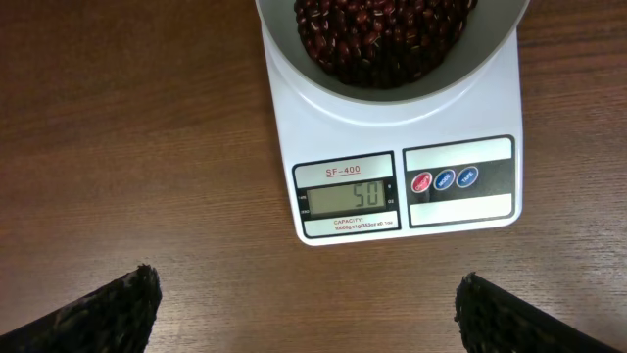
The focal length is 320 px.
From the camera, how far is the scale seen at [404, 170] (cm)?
20.9 cm

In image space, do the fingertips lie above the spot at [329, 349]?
yes

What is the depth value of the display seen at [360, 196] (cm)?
21.7 cm

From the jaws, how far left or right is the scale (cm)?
6.0 cm right

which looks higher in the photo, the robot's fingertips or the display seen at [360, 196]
the display seen at [360, 196]

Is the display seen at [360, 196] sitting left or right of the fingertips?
right

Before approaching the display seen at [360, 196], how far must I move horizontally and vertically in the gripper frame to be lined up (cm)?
3.2 cm right, then 3.5 cm down

